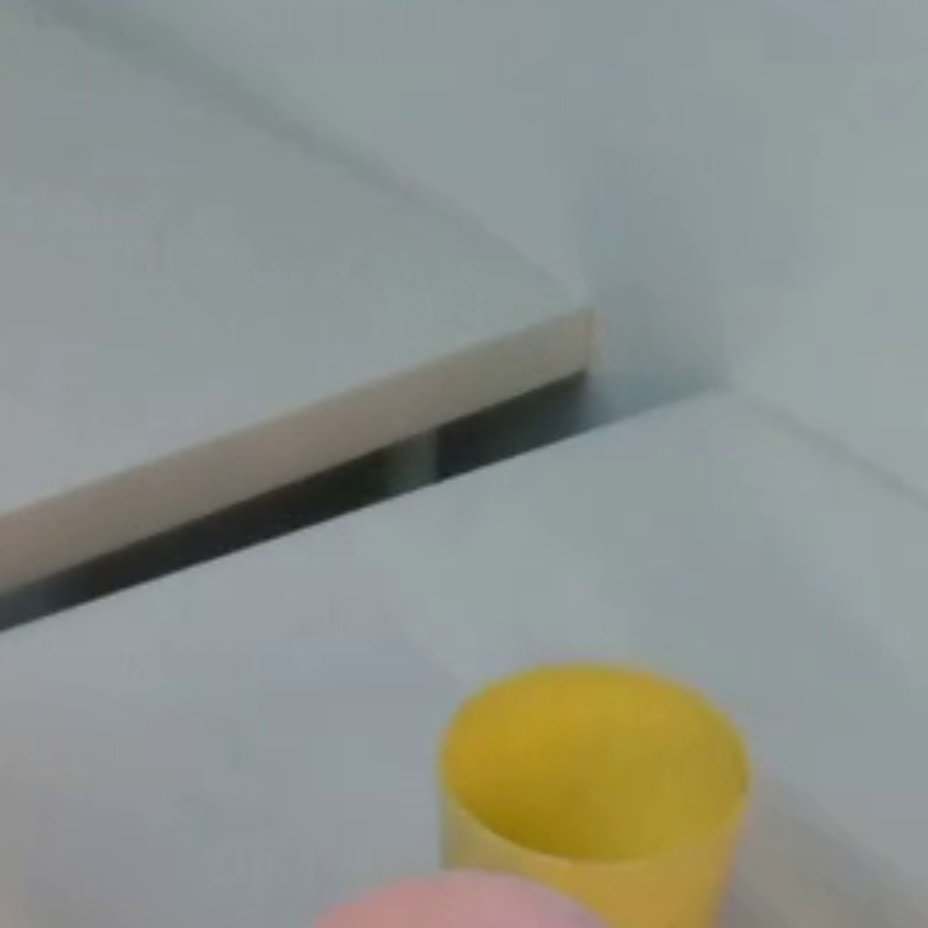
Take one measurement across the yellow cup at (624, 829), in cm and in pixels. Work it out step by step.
Actual size ≈ 8.1 cm
Opposite edges: (488, 691), (714, 921)
Size in pixels = √((714 − 488)² + (921 − 691)²) = 322 px
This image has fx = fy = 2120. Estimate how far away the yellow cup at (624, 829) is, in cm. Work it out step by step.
Depth = focal length × actual size ÷ size in pixels = 2120 × 8.1 ÷ 322 = 53.3 cm
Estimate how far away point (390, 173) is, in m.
1.02
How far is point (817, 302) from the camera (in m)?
0.83
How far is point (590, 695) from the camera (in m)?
0.55
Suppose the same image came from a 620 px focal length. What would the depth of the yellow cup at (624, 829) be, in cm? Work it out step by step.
Depth = focal length × actual size ÷ size in pixels = 620 × 8.1 ÷ 322 = 15.6 cm
